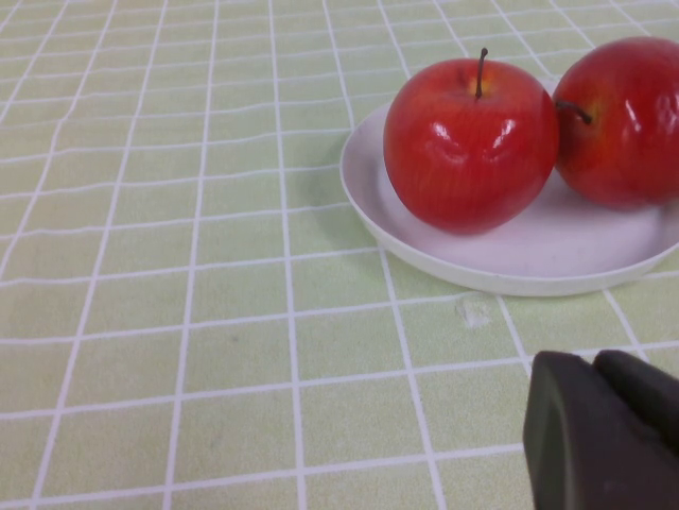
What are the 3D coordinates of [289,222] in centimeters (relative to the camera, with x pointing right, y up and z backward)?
(-2.5, 2.2, -34.2)

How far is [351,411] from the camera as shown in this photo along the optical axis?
250mm

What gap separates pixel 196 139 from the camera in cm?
41.2

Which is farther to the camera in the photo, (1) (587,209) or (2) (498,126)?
(1) (587,209)

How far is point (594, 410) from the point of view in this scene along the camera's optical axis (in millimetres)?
88

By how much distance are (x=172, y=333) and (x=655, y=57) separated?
0.240 m

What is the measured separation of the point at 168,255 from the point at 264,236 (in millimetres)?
50

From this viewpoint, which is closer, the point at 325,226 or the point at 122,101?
the point at 325,226

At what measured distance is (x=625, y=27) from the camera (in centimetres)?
49.3

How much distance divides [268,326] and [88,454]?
0.088m

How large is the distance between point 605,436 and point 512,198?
22.1cm

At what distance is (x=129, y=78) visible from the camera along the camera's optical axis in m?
0.485

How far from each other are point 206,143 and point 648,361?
0.280 metres

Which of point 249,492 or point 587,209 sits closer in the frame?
point 249,492

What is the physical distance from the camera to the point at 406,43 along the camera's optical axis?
1.636 feet

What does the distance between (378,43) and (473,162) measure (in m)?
0.260

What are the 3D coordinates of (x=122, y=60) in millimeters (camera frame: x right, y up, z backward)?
(-168, 161, -510)

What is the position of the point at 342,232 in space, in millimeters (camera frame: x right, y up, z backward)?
(3, 16, -333)

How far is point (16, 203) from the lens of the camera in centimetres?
37.2

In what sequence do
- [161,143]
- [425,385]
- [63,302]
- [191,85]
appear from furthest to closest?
[191,85] > [161,143] > [63,302] > [425,385]

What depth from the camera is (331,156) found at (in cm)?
38.8

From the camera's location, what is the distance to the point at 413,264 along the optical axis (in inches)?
11.73

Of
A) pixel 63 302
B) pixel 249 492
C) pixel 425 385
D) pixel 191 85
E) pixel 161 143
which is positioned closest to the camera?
pixel 249 492
